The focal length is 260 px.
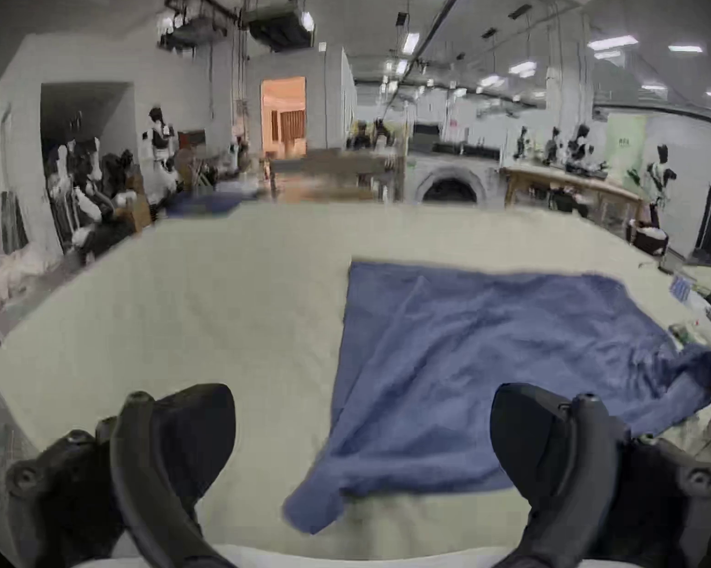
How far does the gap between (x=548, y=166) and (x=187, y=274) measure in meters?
6.077

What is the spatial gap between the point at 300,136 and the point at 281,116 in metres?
0.699

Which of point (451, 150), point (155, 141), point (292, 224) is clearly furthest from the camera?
point (155, 141)

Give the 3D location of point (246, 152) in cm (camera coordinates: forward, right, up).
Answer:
(328.0, -161.1, 190.0)

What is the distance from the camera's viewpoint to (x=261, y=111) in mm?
5060

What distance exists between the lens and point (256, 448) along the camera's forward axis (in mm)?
231

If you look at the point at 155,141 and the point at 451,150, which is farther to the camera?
the point at 155,141

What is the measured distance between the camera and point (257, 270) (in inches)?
21.54

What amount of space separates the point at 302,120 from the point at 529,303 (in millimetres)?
6525

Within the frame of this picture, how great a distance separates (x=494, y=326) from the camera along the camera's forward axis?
1.220 ft

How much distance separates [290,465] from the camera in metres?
0.219

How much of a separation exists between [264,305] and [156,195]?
3.573 metres

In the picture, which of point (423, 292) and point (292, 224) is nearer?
point (423, 292)

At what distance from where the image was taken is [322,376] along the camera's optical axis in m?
0.320

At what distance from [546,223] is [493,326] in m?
0.840

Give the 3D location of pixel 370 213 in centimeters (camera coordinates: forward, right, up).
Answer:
(93.4, 5.6, 25.8)

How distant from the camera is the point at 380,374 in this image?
1.013 ft

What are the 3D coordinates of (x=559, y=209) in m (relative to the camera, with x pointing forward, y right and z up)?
(3.320, 3.363, 1.150)

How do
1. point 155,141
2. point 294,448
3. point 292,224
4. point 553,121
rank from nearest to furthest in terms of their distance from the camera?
1. point 294,448
2. point 292,224
3. point 155,141
4. point 553,121

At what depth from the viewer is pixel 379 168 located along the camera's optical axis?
149.3 centimetres

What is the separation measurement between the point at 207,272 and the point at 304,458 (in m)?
0.461

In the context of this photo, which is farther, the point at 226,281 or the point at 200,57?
the point at 200,57

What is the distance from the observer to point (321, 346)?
0.364 m
